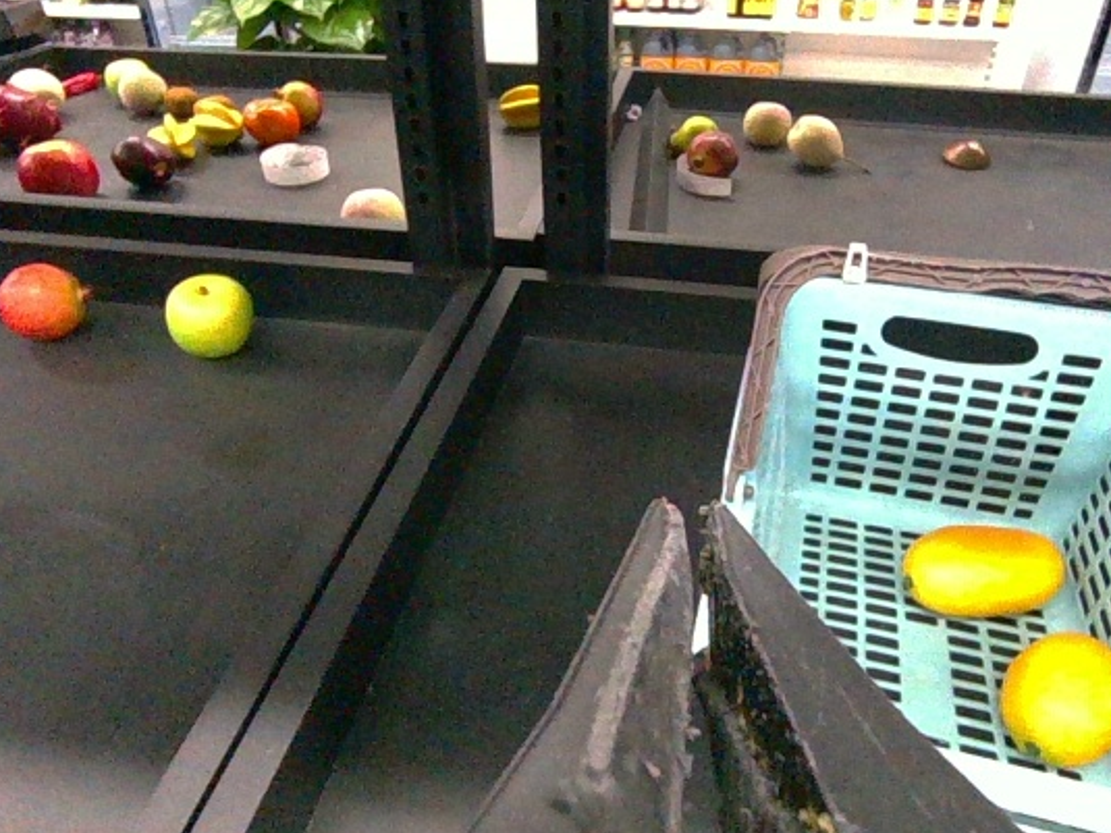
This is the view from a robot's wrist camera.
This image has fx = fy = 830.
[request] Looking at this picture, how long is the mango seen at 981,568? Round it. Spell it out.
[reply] Eleven centimetres.
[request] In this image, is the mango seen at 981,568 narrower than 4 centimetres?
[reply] No.
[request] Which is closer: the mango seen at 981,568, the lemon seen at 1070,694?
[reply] The lemon.
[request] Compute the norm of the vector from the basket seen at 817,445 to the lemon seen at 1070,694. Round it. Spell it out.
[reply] Twenty-five centimetres.
